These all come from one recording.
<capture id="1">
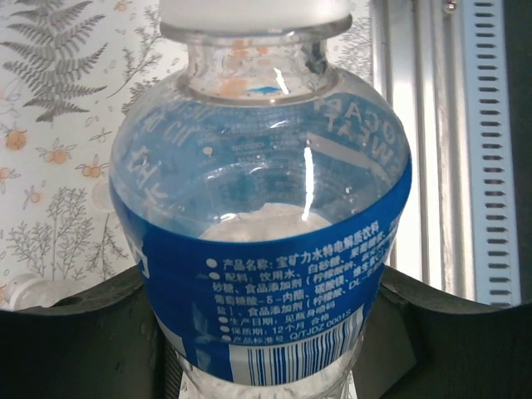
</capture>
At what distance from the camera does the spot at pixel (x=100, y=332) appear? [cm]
6.3 centimeters.
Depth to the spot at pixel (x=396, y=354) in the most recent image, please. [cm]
7.1 centimeters.
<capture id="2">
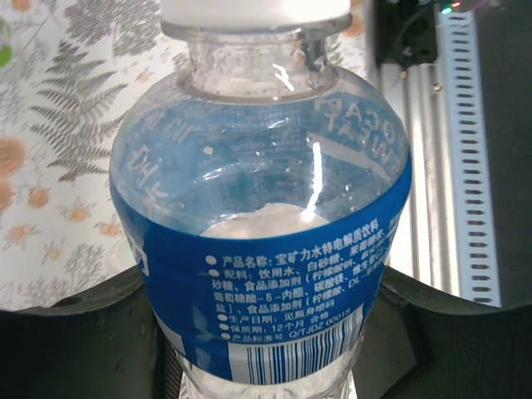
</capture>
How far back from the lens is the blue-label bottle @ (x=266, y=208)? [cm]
5.1 centimeters.
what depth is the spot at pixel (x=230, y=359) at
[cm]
6.3 centimeters.
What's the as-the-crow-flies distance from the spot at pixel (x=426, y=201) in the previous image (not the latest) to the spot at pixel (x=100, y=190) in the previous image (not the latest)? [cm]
29.7 centimeters.
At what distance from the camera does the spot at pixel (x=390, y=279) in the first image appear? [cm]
9.0 centimeters.
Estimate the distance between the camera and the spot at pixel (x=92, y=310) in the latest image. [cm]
6.5 centimeters.
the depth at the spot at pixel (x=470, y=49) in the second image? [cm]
37.2 centimeters.
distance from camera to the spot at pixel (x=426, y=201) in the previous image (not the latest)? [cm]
29.6 centimeters.
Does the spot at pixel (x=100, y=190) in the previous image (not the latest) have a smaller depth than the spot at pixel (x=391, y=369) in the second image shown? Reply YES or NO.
NO.
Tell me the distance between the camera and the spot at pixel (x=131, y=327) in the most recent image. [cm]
7.7 centimeters.
